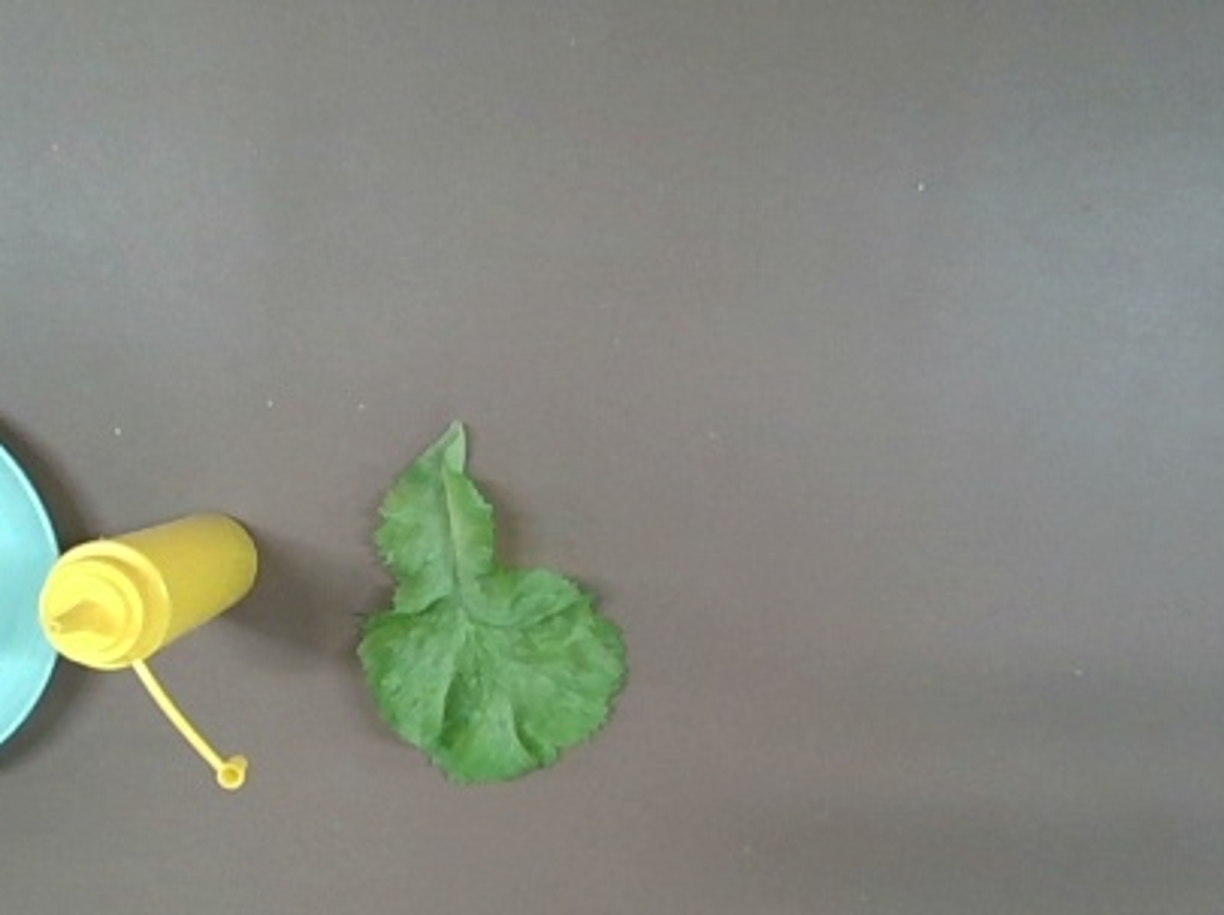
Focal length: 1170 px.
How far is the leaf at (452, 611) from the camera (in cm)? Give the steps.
Real size ≈ 14.2 cm
Opposite edges: (381, 519), (560, 751)
Apparent size = √((560 - 381)² + (751 - 519)²) = 293 px
Depth = focal length × real size / apparent size = 1170 × 14.2 / 293 = 56.7 cm
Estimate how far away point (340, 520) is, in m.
0.559
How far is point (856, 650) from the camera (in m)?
0.566
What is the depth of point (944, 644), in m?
0.564
